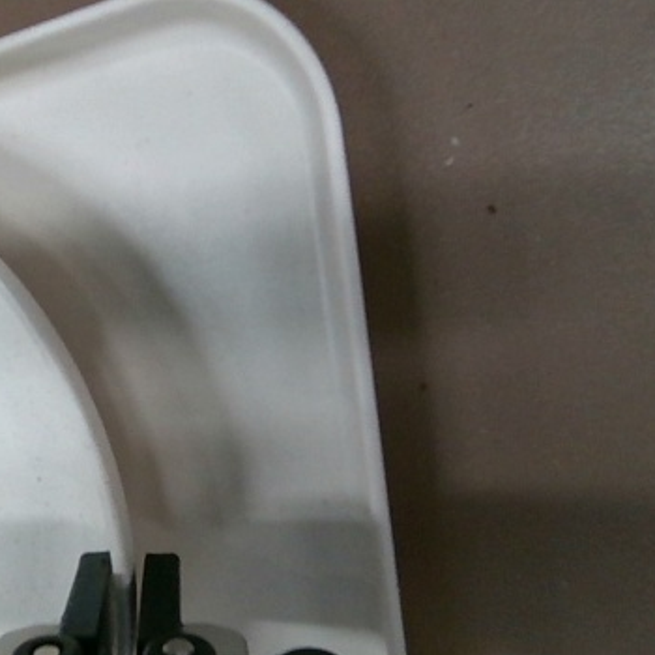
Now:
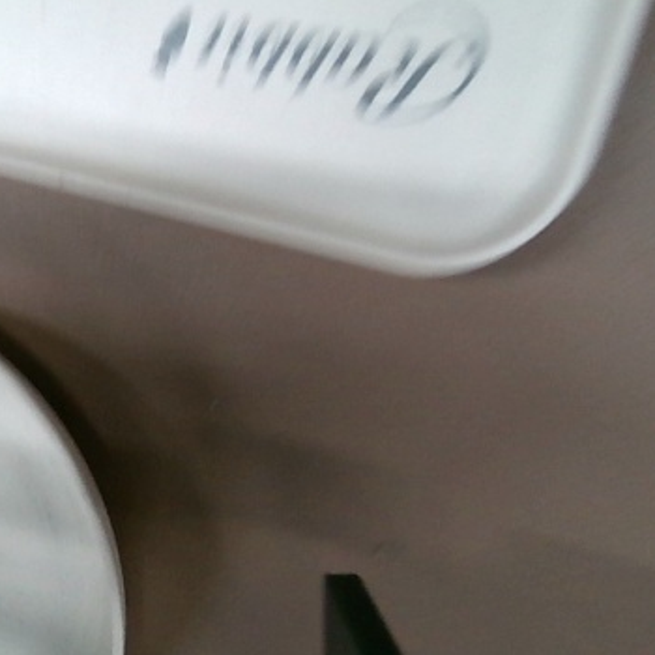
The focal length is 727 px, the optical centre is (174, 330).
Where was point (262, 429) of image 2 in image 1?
out of view
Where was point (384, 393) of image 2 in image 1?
out of view
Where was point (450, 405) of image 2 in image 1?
out of view
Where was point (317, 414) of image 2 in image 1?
out of view
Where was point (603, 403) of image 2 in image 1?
out of view
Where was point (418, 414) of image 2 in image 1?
out of view
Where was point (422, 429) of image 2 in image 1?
out of view
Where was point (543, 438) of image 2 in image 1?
out of view
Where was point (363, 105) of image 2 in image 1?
out of view
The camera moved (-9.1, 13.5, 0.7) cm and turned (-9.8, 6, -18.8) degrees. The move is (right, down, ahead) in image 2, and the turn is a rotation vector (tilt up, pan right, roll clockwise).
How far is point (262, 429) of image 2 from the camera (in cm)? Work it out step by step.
Same point in image 1: out of view, so can't triangulate
Estimated depth ≈ 21.6 cm
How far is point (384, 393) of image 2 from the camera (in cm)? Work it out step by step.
Same point in image 1: out of view, so can't triangulate
Estimated depth ≈ 20.0 cm
